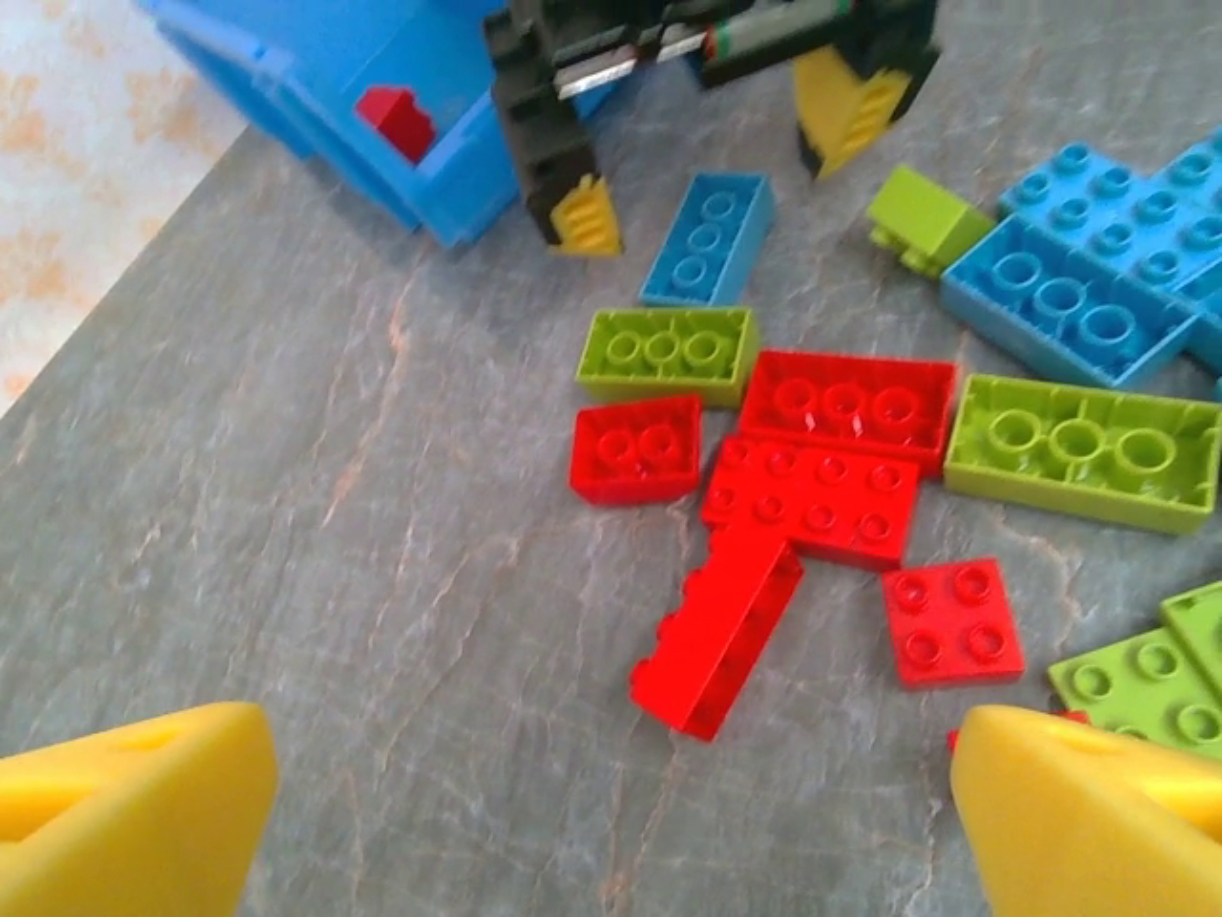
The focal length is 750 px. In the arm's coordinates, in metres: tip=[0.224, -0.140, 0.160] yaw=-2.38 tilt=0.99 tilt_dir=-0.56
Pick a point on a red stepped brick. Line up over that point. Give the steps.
Red stepped brick: pixel (711, 640)
Where the gripper would land: (806, 805)
Gap right in the picture: about -0.017 m
Gap up in the picture: about 0.042 m
Picture right, in the arm's axes = (cos(yaw), sin(yaw)) = (cos(-2.38), sin(-2.38)) = (-0.724, -0.690)
Picture up, in the arm's axes = (-sin(yaw), cos(yaw)) = (0.690, -0.724)
Move = gap right * picture right + gap up * picture up = -0.017 * (-0.724, -0.690) + 0.042 * (0.690, -0.724) = (0.041, -0.019) m
Target = tip + move = (0.224, -0.140) + (0.041, -0.019) = (0.265, -0.159) m
Length of the move = sqrt(0.041^2 + (-0.019)^2) = 0.045 m
Lined up already (within 0.02 m)? 0.045 >= 0.02, so no
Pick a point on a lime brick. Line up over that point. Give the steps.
Lime brick: pixel (642, 352)
Where the gripper would land: (806, 805)
Gap right in the picture: about -0.038 m
Gap up in the picture: about 0.158 m
Picture right, in the arm's axes = (cos(yaw), sin(yaw)) = (cos(-2.38), sin(-2.38)) = (-0.724, -0.690)
Picture up, in the arm's axes = (-sin(yaw), cos(yaw)) = (0.690, -0.724)
Move = gap right * picture right + gap up * picture up = -0.038 * (-0.724, -0.690) + 0.158 * (0.690, -0.724) = (0.137, -0.088) m
Target = tip + move = (0.224, -0.140) + (0.137, -0.088) = (0.361, -0.228) m
Length of the move = sqrt(0.137^2 + (-0.088)^2) = 0.163 m
Lined up already (within 0.02 m)? 0.163 >= 0.02, so no
